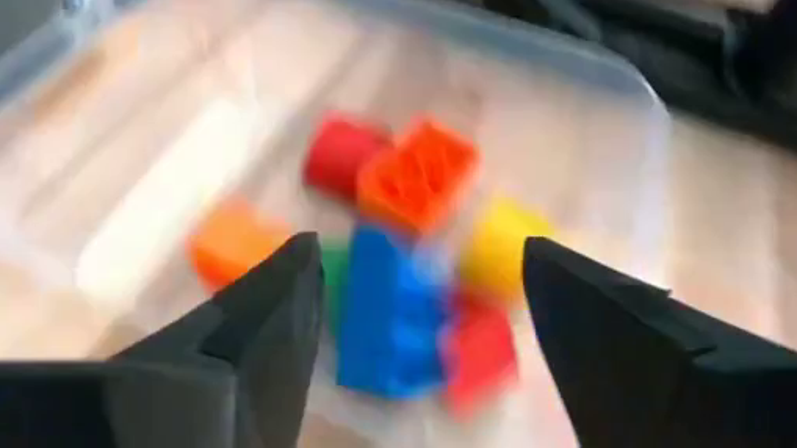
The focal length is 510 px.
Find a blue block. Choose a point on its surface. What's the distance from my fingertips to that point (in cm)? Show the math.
Where the fingertips would meet: at (430, 255), depth ≈ 10.9 cm
Blue block: at (395, 306), depth ≈ 16.2 cm
Ahead = object depth - fingertip depth = 16.2 - 10.9 = 5.3 cm
Right of the fingertips ≈ -0.6 cm
Down from the fingertips ≈ 2.5 cm
Distance = sqrt(ahead^2 + right^2 + down^2) = sqrt(5.3^2 + (-0.6)^2 + 2.5^2) = 5.9 cm
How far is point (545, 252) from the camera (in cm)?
9.5
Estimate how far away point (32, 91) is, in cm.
25.8
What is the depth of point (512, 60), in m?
0.299
